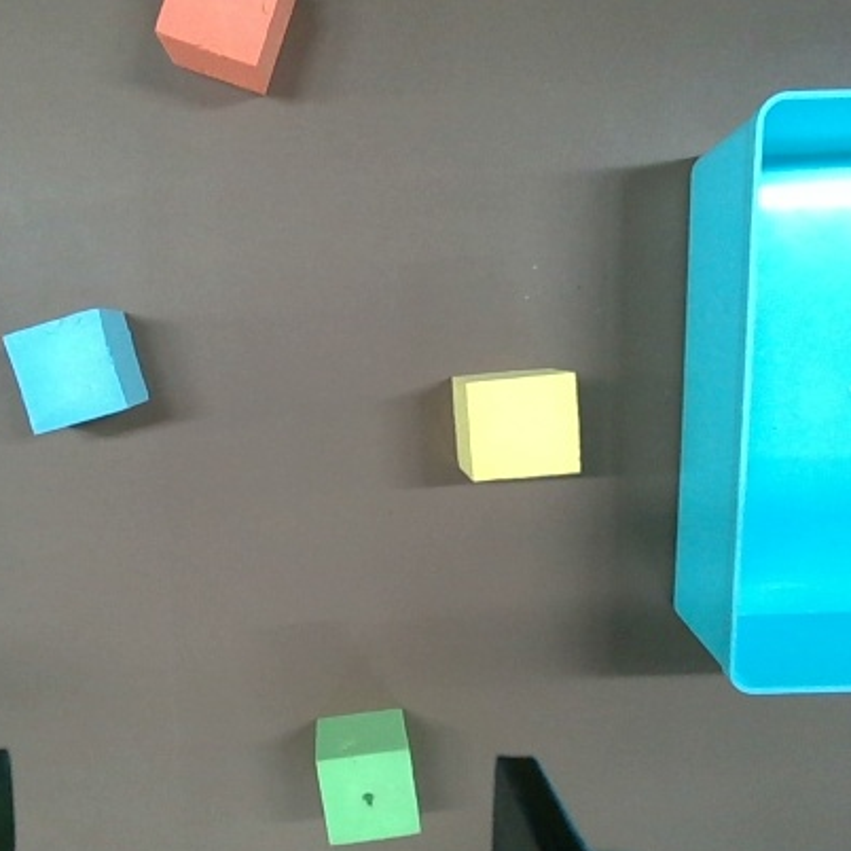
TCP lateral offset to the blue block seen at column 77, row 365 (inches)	left: 4.9
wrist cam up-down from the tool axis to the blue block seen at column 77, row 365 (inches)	up: 3.4
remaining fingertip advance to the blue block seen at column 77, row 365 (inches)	13.0
